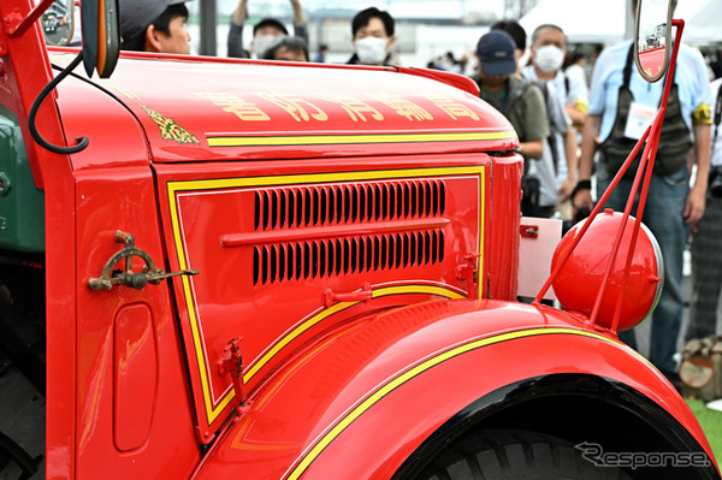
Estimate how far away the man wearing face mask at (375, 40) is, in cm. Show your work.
Edges: (371, 7), (371, 65)
Actual span ≈ 33.6 cm
Span in the image = 65 - 7 = 58 px
Focal length ≈ 910 px
Depth = focal length · actual span / span in the image = 910 · 33.6 / 58 = 527.2 cm
